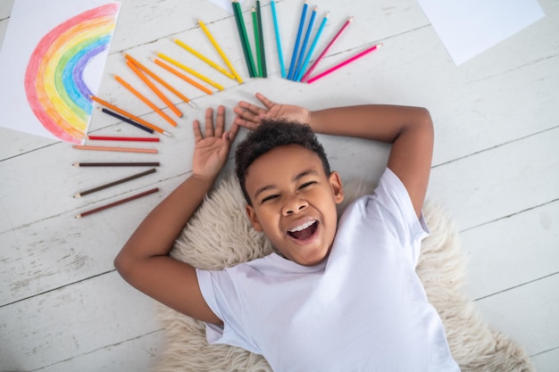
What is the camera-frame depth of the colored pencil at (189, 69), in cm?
103.3
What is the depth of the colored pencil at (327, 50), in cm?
103.1
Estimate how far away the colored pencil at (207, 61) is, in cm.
103.4
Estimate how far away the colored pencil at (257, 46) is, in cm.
102.9
